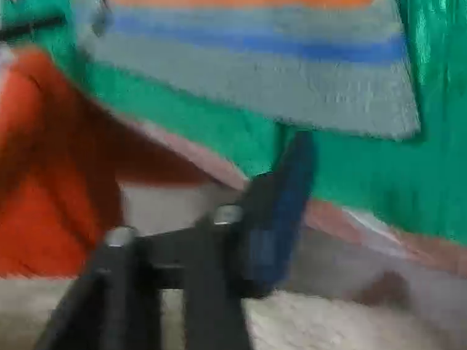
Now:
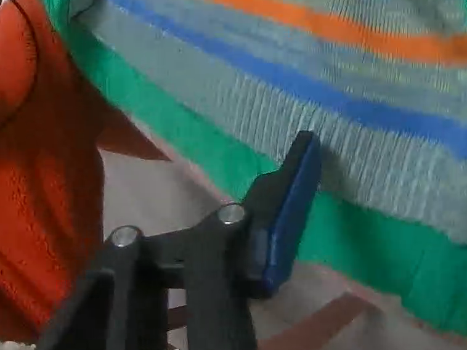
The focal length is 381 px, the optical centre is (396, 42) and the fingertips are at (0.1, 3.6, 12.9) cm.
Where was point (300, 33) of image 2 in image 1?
[259, 4]
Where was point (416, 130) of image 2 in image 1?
[352, 56]
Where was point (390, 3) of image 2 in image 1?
out of view
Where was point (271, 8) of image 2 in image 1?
out of view
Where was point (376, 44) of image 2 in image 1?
out of view
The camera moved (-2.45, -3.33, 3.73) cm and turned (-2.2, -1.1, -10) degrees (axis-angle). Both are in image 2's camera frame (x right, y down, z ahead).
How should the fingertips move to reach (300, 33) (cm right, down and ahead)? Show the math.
Same point in image 1: (259, 4)
Lens distortion: small
Corrected for the turn = (259, 4) rotated by (2.2, 1.1, 10) degrees = (276, -33)
Shift in y = -33 - 33 = -66 px
Pixels from centre = -33 - 42 = -75 px
Depth = (focal length * move down - pixels from centre * move ahead) / shift = (381 * (-3.33) - (-75) * 3.73) / (-66) = (-1268.73 - (-279.75)) / (-66) = -988.98 / (-66) = 15.0 cm
Right of the camera = (x - centre x) * depth / focal length = (300 - 396) * 15.0 / 381 = -3.8 cm
Down from the camera = (y - centre y) * depth / focal length = (33 - 42) * 15.0 / 381 = -0.4 cm
Offset = (right, down, depth) - fingertips = (-3.8, -0.4, 15.0) - (0.1, 3.6, 12.9) = (-3.9, -4.0, 2.1) cm
Between the fingers? no
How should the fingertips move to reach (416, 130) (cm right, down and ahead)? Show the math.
Same point in image 1: (352, 56)
Lens distortion: small
Corrected for the turn = (352, 56) rotated by (2.2, 1.1, 10) degrees = (359, 34)
Shift in y = 34 - 130 = -96 px
Pixels from centre = 34 - 42 = -8 px
Depth = (focal length * move down - pixels from centre * move ahead) / shift = (381 * (-3.33) - (-8) * 3.73) / (-96) = (-1268.73 - (-29.84)) / (-96) = -1238.89 / (-96) = 12.9 cm
Right of the camera = (x - centre x) * depth / focal length = (416 - 396) * 12.9 / 381 = 0.7 cm
Down from the camera = (y - centre y) * depth / focal length = (130 - 42) * 12.9 / 381 = 3.0 cm
Offset = (right, down, depth) - fingertips = (0.7, 3.0, 12.9) - (0.1, 3.6, 12.9) = (0.6, -0.6, 0.0) cm
Between the fingers? yes
